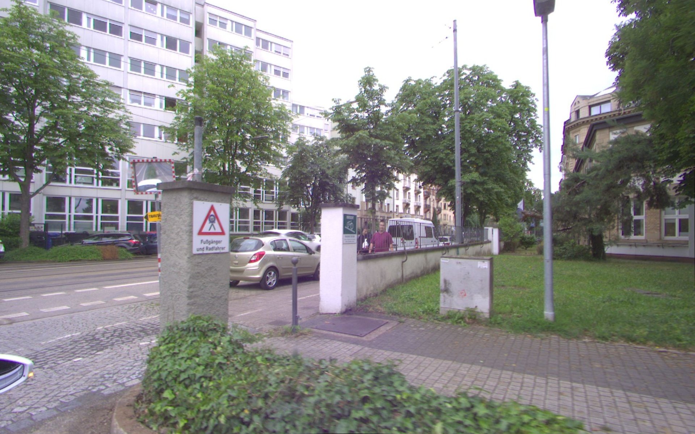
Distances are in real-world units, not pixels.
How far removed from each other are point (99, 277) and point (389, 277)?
32.8 ft

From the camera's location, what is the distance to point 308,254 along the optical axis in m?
11.5

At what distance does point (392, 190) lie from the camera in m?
17.4

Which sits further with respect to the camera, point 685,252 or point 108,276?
point 685,252

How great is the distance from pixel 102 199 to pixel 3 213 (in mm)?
6269

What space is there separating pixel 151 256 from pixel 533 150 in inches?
1216

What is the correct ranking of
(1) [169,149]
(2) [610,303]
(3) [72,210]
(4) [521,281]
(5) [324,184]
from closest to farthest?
(2) [610,303]
(4) [521,281]
(3) [72,210]
(1) [169,149]
(5) [324,184]

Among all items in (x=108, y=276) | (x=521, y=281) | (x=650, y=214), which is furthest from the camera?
(x=650, y=214)

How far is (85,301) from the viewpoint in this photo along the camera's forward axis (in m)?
8.17

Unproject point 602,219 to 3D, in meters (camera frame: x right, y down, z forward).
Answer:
(11.01, -0.18, 15.37)

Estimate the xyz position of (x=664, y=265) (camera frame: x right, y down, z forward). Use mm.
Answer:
(13567, 1718, 15222)

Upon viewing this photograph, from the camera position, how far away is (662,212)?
19.0 m

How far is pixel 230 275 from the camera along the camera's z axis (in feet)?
13.0

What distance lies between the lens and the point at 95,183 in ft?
99.1

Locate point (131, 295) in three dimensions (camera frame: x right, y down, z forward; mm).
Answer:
(-5465, 1741, 8998)

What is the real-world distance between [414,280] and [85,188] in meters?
31.6

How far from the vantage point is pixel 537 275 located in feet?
36.2

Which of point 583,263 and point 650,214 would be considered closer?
point 583,263

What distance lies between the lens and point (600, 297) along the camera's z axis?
23.8ft

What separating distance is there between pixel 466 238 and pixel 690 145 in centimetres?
765

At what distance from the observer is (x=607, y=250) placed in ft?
63.5

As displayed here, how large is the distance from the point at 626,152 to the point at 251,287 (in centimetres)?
1521
